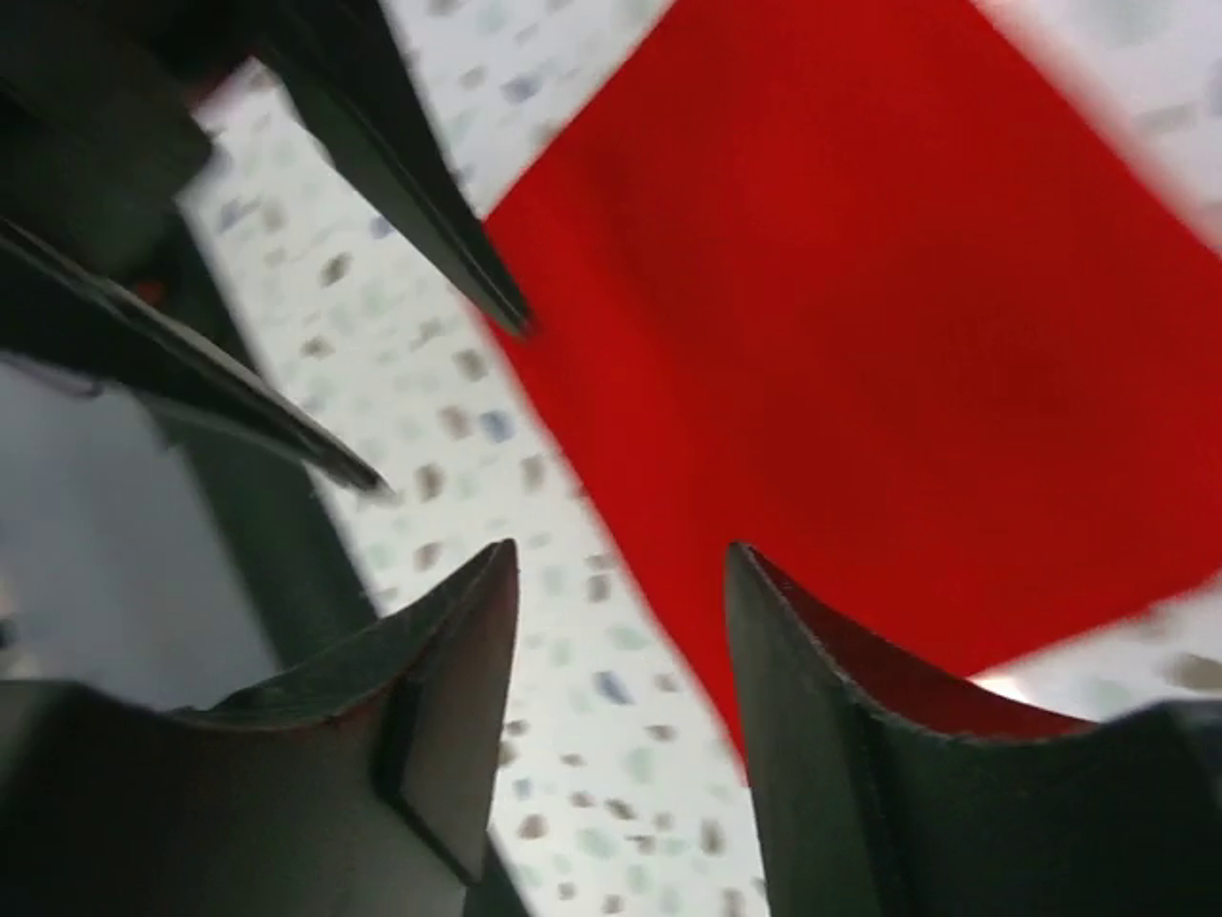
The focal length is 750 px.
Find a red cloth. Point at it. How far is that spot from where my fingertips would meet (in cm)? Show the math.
Where the fingertips would meet: at (619, 561), depth ≈ 14.9 cm
Red cloth: at (875, 329), depth ≈ 25.4 cm
Ahead = object depth − fingertip depth = 25.4 − 14.9 = 10.5 cm
Right of the fingertips ≈ 8.6 cm
Down from the fingertips ≈ -6.6 cm
Straight-line distance = √(ahead² + right² + down²) = √(10.5² + 8.6² + (-6.6)²) = 15.1 cm
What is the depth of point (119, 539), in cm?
57.2
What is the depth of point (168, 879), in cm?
4.3
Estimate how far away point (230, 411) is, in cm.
14.1
